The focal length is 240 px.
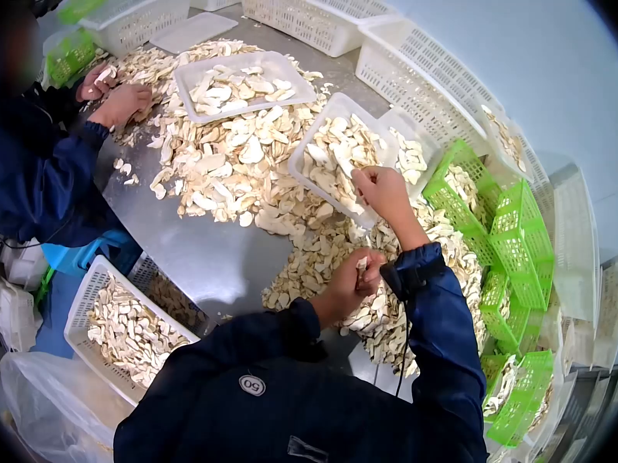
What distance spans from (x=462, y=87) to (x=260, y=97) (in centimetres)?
80.9

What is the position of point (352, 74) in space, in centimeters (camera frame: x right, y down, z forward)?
(14.1, -51.0, 63.6)

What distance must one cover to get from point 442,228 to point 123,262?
1.27 metres

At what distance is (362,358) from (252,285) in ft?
0.89

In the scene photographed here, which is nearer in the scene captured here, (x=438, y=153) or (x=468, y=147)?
(x=468, y=147)

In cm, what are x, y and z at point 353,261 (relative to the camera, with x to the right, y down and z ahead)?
(6.9, 4.7, 36.8)

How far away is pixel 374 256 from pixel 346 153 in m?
0.19

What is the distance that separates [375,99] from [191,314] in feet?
3.68

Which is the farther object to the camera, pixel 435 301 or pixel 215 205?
pixel 215 205

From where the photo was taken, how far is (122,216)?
377mm

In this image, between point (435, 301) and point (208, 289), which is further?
point (208, 289)

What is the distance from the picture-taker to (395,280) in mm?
367

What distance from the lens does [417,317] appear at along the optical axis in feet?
1.00

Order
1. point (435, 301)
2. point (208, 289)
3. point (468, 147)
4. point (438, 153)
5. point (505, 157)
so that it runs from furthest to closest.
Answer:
point (438, 153)
point (468, 147)
point (505, 157)
point (208, 289)
point (435, 301)

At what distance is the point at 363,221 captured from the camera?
45.9cm

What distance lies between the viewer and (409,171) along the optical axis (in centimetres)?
55.9

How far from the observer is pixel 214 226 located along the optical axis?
42.0 cm

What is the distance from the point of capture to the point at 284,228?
44.4 centimetres

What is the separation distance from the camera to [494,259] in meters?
0.52

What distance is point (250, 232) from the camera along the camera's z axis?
436mm

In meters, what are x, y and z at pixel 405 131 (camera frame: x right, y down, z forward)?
(0.282, -0.289, 0.603)

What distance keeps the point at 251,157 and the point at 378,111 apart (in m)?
0.42

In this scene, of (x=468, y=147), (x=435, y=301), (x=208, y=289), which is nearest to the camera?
(x=435, y=301)
